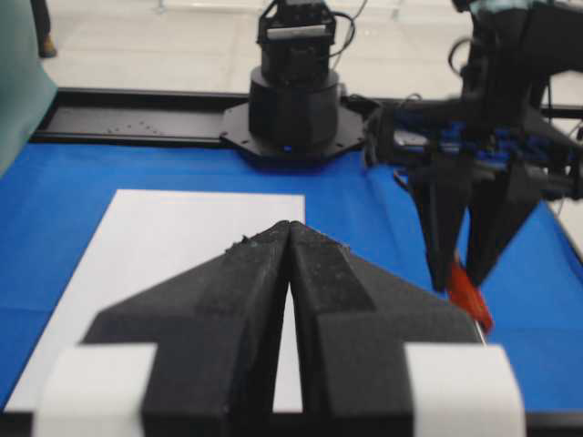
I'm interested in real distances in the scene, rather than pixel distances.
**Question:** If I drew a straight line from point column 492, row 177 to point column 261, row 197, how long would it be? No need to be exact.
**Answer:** ~12 inches

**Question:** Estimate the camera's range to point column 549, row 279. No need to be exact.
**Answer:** ~21 inches

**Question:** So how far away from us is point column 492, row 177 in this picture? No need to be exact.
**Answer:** ~13 inches

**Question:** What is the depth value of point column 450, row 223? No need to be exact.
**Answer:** ~13 inches

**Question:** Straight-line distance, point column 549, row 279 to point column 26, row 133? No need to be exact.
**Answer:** ~23 inches

